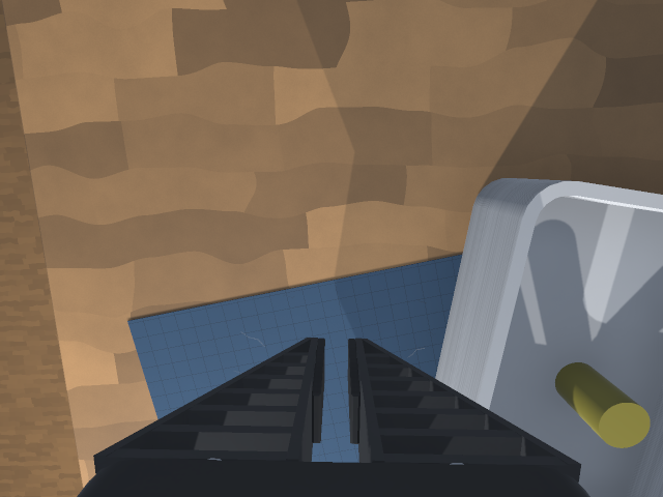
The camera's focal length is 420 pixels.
what's the real distance the cylinder at (603,405) to the bin at (563,317)
In millimetres, please. Answer in a sentence. -> I'd say 63 mm.
How far is pixel (127,400) away from pixel (200,234), in millimetres? Tell me briefly. -> Around 144 mm.
Which is further off, the bin at (563,317) or the cylinder at (603,405)? Tell me briefly. -> The bin.
Report the depth value at pixel (127,400). In millimetres, please. Tell me briefly. -> Maybe 328 mm.
distance pixel (476,322) and pixel (610,71)
In millimetres, please. Tell me briefly. -> Looks like 186 mm.
Based on this photo, what's the distance between pixel (73,283) and pixel (658,15), in millimetres? Answer in a sentence. -> The distance is about 435 mm.
